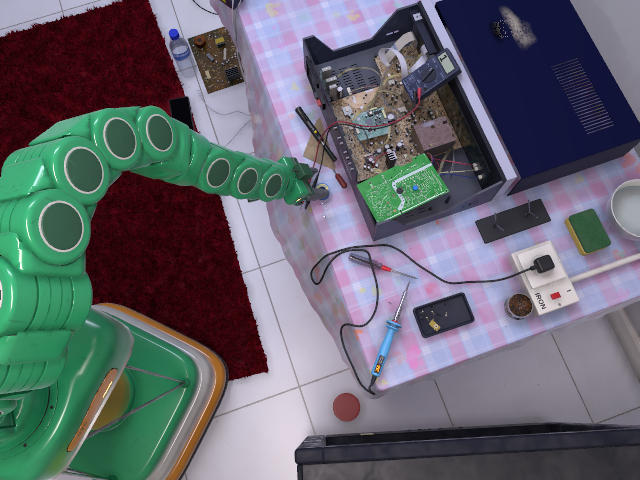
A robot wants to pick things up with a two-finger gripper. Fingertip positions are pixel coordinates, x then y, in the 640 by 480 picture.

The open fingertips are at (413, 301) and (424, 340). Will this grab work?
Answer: No

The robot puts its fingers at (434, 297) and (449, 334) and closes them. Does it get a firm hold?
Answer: Yes

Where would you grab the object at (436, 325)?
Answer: [[438, 295], [448, 334]]

